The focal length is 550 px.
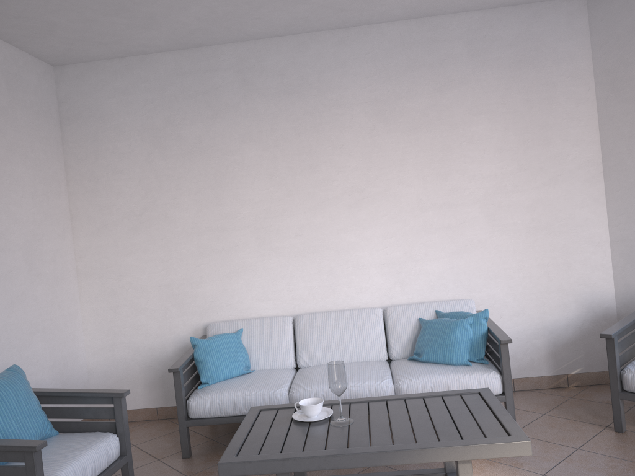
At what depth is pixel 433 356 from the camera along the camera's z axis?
143 inches

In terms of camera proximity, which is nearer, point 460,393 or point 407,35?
point 460,393

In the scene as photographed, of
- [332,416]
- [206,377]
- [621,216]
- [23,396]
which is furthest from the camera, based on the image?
[621,216]

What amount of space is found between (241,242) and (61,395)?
171 cm

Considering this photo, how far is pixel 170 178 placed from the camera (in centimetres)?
435

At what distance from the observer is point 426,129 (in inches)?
165

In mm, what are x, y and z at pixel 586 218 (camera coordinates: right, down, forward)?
(2017, -146, 4116)

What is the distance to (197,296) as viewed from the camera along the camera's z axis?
4.35 m

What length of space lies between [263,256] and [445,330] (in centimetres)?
150

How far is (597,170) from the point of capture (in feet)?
13.5

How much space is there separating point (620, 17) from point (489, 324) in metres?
2.38

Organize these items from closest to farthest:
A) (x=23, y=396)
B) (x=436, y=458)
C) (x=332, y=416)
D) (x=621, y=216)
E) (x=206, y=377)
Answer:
(x=436, y=458), (x=332, y=416), (x=23, y=396), (x=206, y=377), (x=621, y=216)

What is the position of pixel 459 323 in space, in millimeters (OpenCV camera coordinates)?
(950, 573, 3672)

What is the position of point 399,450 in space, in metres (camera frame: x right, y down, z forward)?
(0.33, 0.85, 2.20)

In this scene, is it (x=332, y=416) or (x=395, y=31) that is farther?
(x=395, y=31)

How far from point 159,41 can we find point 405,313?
2.72 meters

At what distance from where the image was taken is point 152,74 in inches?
171

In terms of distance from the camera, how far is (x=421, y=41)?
418 cm

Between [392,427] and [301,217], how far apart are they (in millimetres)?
2128

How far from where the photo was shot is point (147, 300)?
14.4ft

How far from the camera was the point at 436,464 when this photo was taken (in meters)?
3.09

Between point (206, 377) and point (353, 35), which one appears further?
point (353, 35)

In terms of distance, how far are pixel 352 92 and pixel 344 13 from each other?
1.89ft
